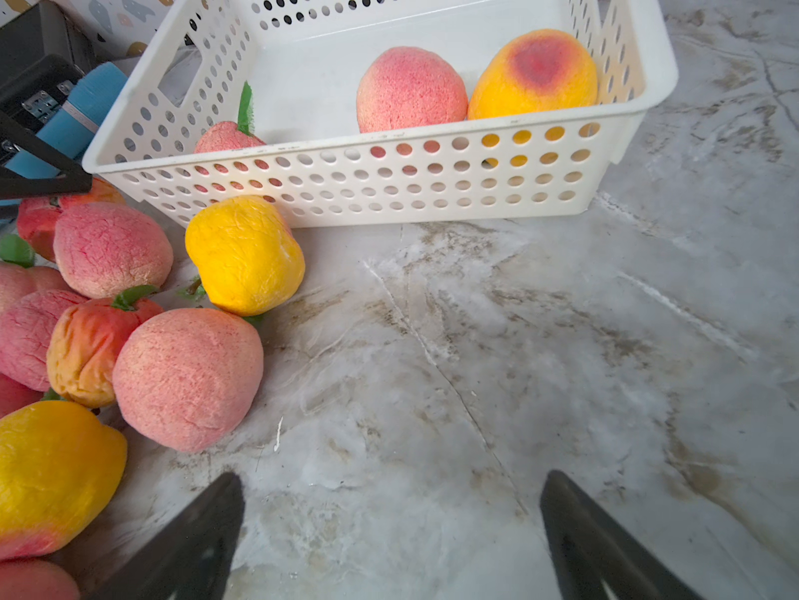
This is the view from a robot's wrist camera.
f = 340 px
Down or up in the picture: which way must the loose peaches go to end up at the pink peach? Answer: up
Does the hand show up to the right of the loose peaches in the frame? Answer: yep
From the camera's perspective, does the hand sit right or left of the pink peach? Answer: right
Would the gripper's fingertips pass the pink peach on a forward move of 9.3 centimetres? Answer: nope
